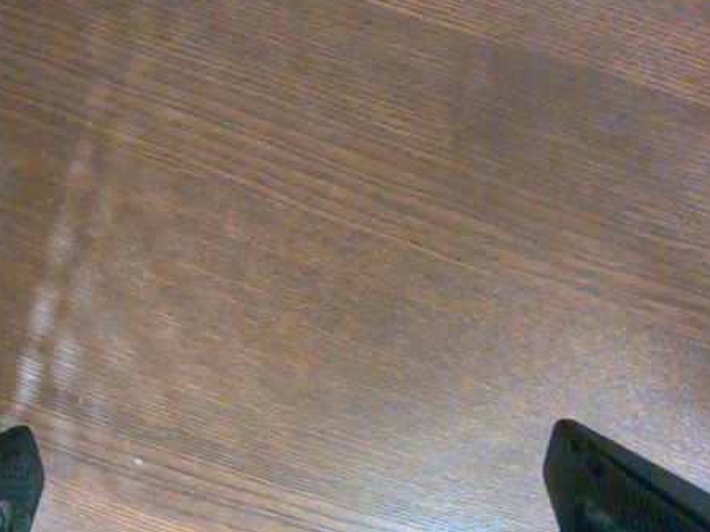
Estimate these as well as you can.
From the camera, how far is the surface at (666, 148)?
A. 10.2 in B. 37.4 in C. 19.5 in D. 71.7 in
A. 10.2 in
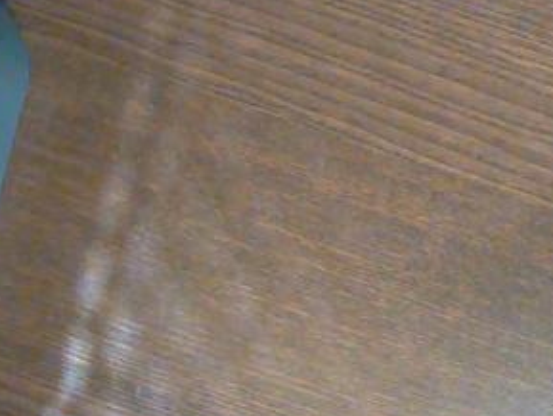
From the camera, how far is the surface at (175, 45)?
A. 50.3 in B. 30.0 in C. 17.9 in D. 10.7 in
D. 10.7 in
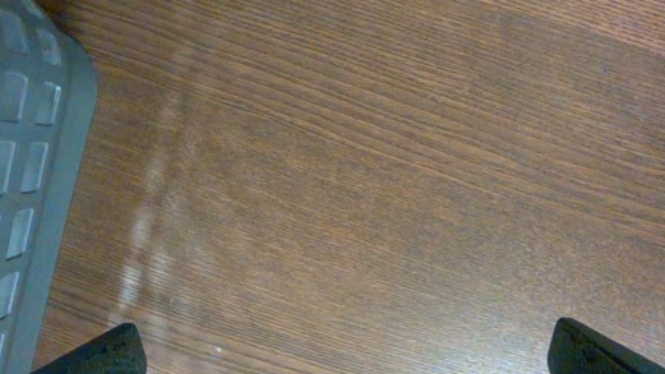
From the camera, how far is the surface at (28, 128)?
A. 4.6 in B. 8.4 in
B. 8.4 in
